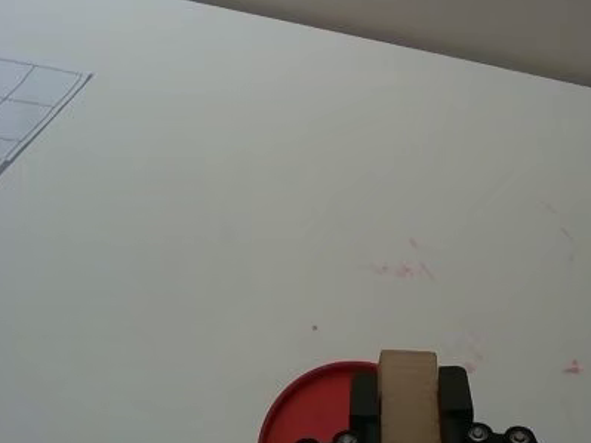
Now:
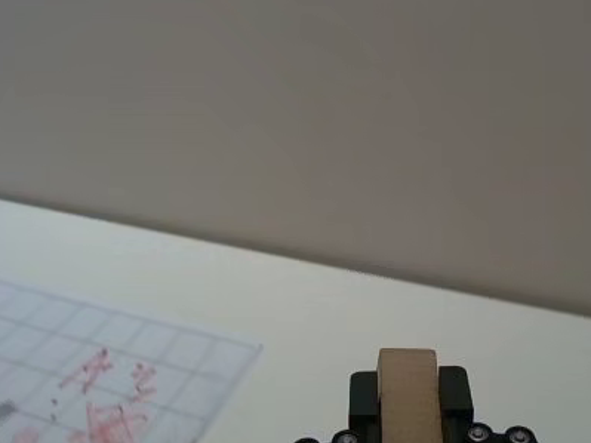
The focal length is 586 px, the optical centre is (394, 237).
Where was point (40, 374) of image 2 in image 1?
out of view
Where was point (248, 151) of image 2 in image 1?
out of view
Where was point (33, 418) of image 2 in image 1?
out of view
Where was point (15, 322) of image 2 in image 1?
out of view
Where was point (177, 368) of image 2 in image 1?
out of view
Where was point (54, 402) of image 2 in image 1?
out of view
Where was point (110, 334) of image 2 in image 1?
out of view
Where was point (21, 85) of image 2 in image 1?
out of view
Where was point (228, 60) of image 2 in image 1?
out of view
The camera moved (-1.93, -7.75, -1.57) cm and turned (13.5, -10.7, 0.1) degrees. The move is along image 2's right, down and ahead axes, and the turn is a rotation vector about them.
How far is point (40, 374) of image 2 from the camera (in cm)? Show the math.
Match in image 1: out of view, so can't triangulate
Depth by eye ≈ 34.9 cm
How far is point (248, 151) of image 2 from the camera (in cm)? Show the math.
Match in image 1: out of view, so can't triangulate
Depth by eye ≈ 41.5 cm
